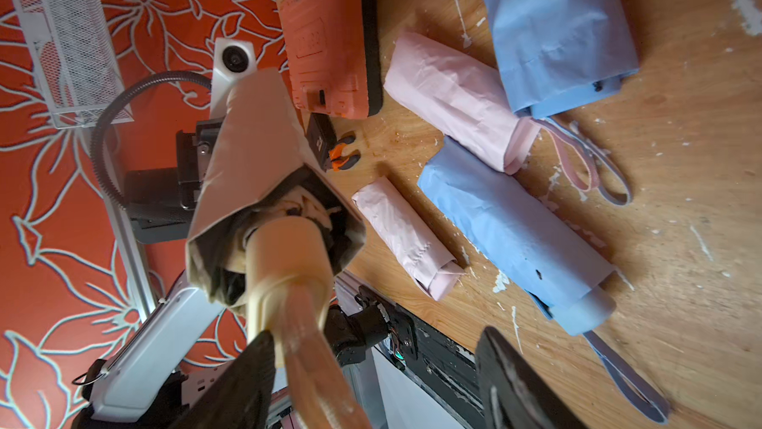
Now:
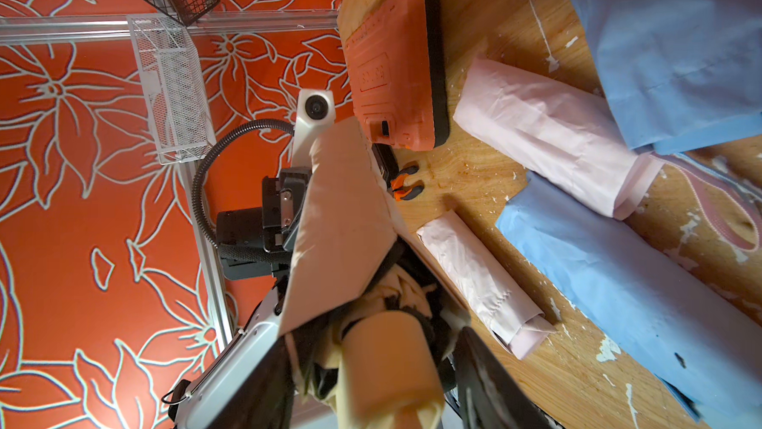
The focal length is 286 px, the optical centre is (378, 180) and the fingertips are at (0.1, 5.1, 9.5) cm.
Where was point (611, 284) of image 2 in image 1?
[498, 223]
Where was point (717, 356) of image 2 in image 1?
[560, 267]
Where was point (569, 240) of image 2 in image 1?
[471, 191]
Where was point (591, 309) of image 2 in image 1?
[486, 248]
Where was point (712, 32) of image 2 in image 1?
[565, 19]
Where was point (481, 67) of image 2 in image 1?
[407, 38]
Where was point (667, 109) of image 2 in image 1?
[536, 80]
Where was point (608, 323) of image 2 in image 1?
[496, 256]
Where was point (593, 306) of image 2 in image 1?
[486, 244]
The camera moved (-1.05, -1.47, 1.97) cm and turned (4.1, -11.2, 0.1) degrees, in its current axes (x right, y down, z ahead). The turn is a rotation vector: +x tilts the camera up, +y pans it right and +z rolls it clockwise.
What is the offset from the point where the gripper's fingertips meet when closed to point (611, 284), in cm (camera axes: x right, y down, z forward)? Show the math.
Same point in image 1: (498, 223)
Lens distortion: small
Corrected for the turn = (498, 223) rotated by (-4.1, 11.2, -0.1) degrees = (573, 250)
Parallax in x = 573 − 611 = -38 px
Pixels from centre = 573 − 378 = 195 px
Depth = (focal length × move right − pixels from centre × move ahead) / parallax = (286 × (-1.05) − 195 × 1.97) / (-38) = (-300.3 − 384.15) / (-38) = -684.45 / (-38) = 18.0 cm
Right of the camera ≈ 14.7 cm
Down from the camera ≈ 6.1 cm
From the fingertips = (right, down, depth) − fingertips = (14.7, 6.1, 18.0) − (0.1, 5.1, 9.5) = (14.6, 1.0, 8.5) cm
Between the fingers? no
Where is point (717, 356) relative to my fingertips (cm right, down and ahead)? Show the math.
Same point in image 1: (560, 267)
Lens distortion: small
Corrected for the turn = (560, 267) rotated by (-4.1, 11.2, -0.1) degrees = (658, 307)
Parallax in x = 658 − 717 = -59 px
Pixels from centre = 658 − 378 = 280 px
Depth = (focal length × move right − pixels from centre × move ahead) / parallax = (286 × (-1.05) − 280 × 1.97) / (-59) = (-300.3 − 551.6) / (-59) = -851.9 / (-59) = 14.4 cm
Right of the camera ≈ 17.1 cm
Down from the camera ≈ 8.3 cm
From the fingertips = (right, down, depth) − fingertips = (17.1, 8.3, 14.4) − (0.1, 5.1, 9.5) = (17.0, 3.2, 4.9) cm
Between the fingers? no
